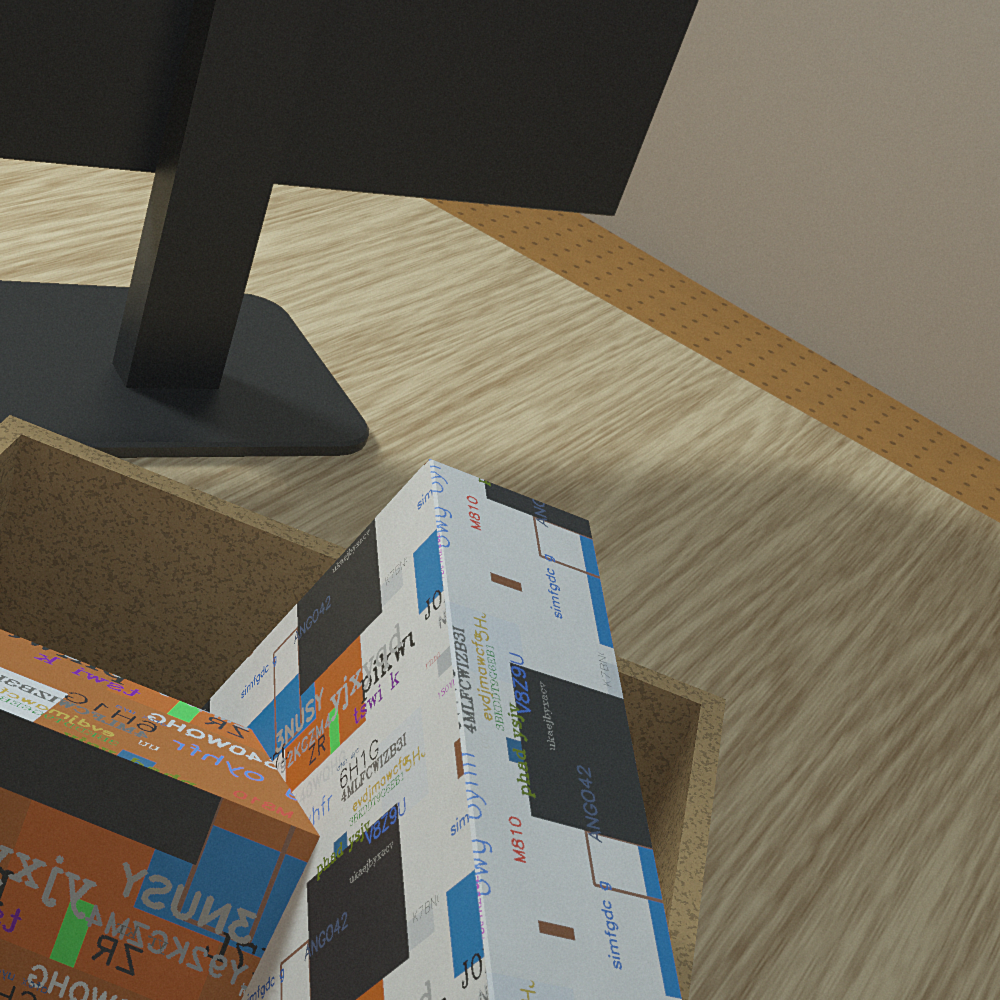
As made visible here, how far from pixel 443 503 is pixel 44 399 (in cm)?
46.9

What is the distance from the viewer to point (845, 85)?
294.1 centimetres

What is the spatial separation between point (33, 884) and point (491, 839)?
0.469 feet

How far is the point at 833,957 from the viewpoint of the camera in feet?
2.292

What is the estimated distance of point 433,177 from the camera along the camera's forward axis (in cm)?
92.2

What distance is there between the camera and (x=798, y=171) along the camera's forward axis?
3038 mm

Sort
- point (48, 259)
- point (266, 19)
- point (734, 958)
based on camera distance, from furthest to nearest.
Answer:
point (48, 259), point (266, 19), point (734, 958)

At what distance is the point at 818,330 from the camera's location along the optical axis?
10.185 ft

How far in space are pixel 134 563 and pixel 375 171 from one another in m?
0.349

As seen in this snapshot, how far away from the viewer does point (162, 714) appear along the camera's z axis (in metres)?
0.468

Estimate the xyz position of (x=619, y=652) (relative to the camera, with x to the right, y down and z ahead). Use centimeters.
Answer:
(6.3, 8.0, 83.9)

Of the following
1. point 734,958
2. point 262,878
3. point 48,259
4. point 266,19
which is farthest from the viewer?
point 48,259

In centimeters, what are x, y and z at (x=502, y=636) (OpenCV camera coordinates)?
(0.1, 3.5, 41.5)

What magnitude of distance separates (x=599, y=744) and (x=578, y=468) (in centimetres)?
58.3

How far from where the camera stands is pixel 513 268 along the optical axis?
1215 millimetres

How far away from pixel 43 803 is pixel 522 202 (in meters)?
0.610

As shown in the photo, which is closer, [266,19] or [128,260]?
[266,19]

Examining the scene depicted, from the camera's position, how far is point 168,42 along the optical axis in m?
0.797

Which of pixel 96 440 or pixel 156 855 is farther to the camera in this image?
pixel 96 440

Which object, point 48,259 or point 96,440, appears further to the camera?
point 48,259

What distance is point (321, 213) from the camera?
118.4 centimetres

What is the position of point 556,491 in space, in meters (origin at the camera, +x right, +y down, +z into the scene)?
(0.034, -0.005, 0.957)
